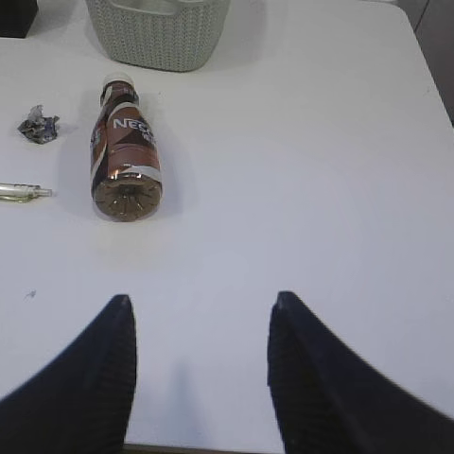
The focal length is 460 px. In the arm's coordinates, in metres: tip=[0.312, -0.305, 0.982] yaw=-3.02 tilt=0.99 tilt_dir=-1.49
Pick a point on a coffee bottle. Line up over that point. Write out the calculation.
Coffee bottle: at (124, 170)
Going straight down, the gripper lands at: (176, 424)
Error right in the picture ≈ -0.045 m
Error up in the picture ≈ 0.176 m
Picture right, in the arm's axes = (cos(yaw), sin(yaw)) = (cos(-3.02), sin(-3.02)) = (-0.993, -0.121)
Picture up, in the arm's axes = (-sin(yaw), cos(yaw)) = (0.121, -0.993)
Move = error right * picture right + error up * picture up = -0.045 * (-0.993, -0.121) + 0.176 * (0.121, -0.993) = (0.066, -0.169) m
New position = tip + move = (0.312, -0.305) + (0.066, -0.169) = (0.378, -0.474) m
Distance to move = sqrt(0.066^2 + (-0.169)^2) = 0.181 m
Already lined up (within 0.02 m)? 0.181 >= 0.02, so no
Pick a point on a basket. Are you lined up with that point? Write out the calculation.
Basket: at (170, 35)
Going straight down, the gripper lands at: (176, 424)
Error right in the picture ≈ -0.013 m
Error up in the picture ≈ 0.373 m
Picture right, in the arm's axes = (cos(yaw), sin(yaw)) = (cos(-3.02), sin(-3.02)) = (-0.993, -0.121)
Picture up, in the arm's axes = (-sin(yaw), cos(yaw)) = (0.121, -0.993)
Move = error right * picture right + error up * picture up = -0.013 * (-0.993, -0.121) + 0.373 * (0.121, -0.993) = (0.058, -0.369) m
New position = tip + move = (0.312, -0.305) + (0.058, -0.369) = (0.370, -0.674) m
Distance to move = sqrt(0.058^2 + (-0.369)^2) = 0.374 m
Lined up (within 0.02 m)? 0.374 >= 0.02, so no
